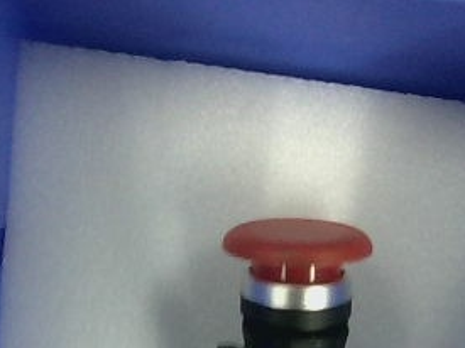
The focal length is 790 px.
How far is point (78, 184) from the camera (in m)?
0.22
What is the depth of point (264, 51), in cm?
21.1
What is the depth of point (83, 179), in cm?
22.4
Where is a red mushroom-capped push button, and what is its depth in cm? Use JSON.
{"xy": [289, 250], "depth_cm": 19.7}
